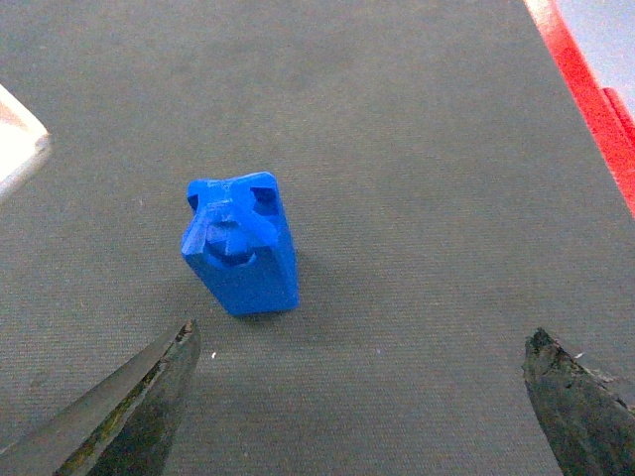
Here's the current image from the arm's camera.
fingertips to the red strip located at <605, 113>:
35.0 centimeters.
